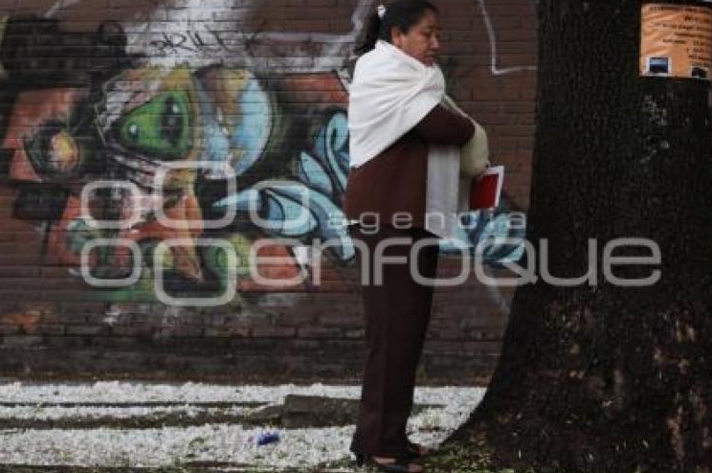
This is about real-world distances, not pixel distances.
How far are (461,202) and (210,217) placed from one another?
31.4 ft

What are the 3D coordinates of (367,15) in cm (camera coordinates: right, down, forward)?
(8, -165, 1920)

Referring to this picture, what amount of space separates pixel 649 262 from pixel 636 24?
37.1 inches

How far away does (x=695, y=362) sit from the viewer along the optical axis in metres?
10.0

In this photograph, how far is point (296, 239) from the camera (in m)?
19.6

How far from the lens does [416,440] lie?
38.1 ft

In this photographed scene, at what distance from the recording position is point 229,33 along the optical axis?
64.1ft

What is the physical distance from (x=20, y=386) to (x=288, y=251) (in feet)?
8.66

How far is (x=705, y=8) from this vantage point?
10.4 meters

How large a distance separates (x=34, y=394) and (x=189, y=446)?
534 cm

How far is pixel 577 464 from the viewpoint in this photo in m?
9.99

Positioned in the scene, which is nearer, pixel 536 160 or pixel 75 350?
pixel 536 160

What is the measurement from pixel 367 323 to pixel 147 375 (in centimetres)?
967

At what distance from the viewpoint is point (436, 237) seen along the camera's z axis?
9.93 meters

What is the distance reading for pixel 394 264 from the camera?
9.82 metres

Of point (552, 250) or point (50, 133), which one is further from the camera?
point (50, 133)

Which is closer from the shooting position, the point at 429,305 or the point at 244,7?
the point at 429,305

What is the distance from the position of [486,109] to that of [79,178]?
10.6ft

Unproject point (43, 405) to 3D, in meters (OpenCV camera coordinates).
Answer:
(-1.89, 1.02, 15.52)

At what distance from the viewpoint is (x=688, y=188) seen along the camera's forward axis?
10143mm

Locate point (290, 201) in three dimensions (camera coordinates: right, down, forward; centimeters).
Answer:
(-50, -27, 1956)
